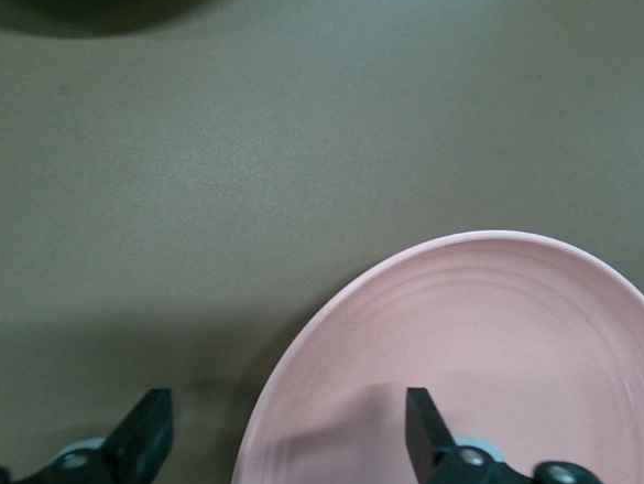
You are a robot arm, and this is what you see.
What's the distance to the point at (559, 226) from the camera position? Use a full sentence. From where the picture was taken, the point at (559, 226) is about 19.3 cm away.
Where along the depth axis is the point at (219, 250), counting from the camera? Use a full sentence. The point at (219, 250) has a depth from the camera of 15.9 cm.
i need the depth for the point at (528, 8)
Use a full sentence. Seen from the camera, the point at (528, 8) lies at a depth of 19.3 cm.
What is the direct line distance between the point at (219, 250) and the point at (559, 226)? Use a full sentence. As the crow flies, the point at (219, 250) to the point at (559, 226) is 15.0 cm.
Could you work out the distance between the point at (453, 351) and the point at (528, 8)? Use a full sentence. The 3D distance between the point at (453, 351) and the point at (528, 8) comes to 15.8 cm.
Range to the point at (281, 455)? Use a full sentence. From the viewpoint of this photo, the point at (281, 455) is 15.2 cm away.
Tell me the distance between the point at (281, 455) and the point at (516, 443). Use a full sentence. The distance of the point at (281, 455) from the point at (516, 443) is about 10.2 cm.
